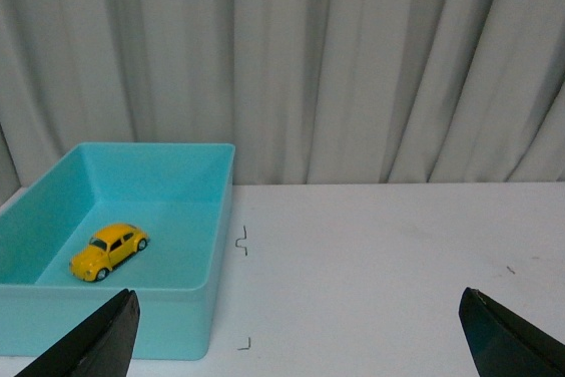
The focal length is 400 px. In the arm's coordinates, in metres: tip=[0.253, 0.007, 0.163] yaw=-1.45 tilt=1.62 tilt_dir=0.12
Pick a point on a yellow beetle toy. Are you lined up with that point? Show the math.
Yellow beetle toy: at (108, 249)
Going straight down, the gripper lands: below the picture
Offset right in the picture ≈ -0.179 m
Offset up in the picture ≈ 0.316 m
Picture right, in the arm's axes = (cos(yaw), sin(yaw)) = (cos(-1.45), sin(-1.45)) = (0.121, -0.993)
Picture up, in the arm's axes = (-sin(yaw), cos(yaw)) = (0.993, 0.121)
Move = offset right · picture right + offset up · picture up = -0.179 · (0.121, -0.993) + 0.316 · (0.993, 0.121) = (0.292, 0.216) m
Goal = tip + move = (0.253, 0.007) + (0.292, 0.216) = (0.545, 0.223) m
Length of the move = √(0.292² + 0.216²) = 0.363 m
Lined up (within 0.02 m)? 0.363 ≥ 0.02, so no
